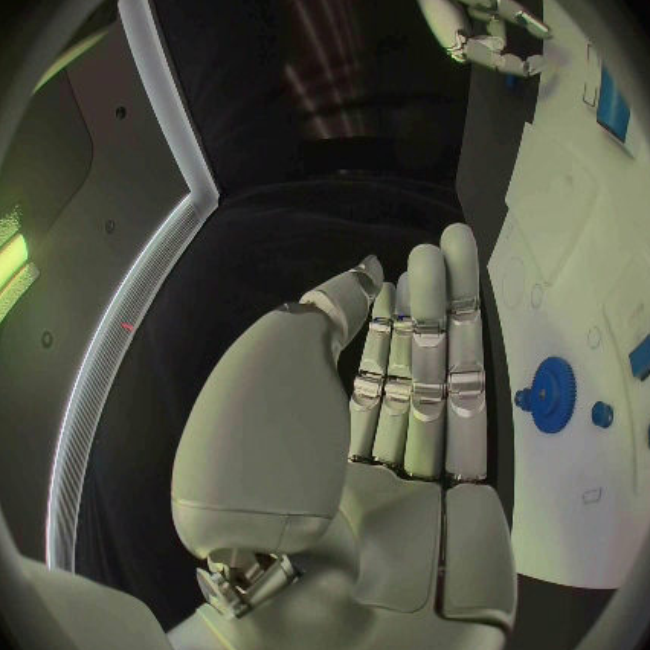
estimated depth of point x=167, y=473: 517 millimeters
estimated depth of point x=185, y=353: 716 millimeters
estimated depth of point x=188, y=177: 1103 millimeters
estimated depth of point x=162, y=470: 520 millimeters
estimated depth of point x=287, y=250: 805 millimeters
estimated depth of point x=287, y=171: 1131 millimeters
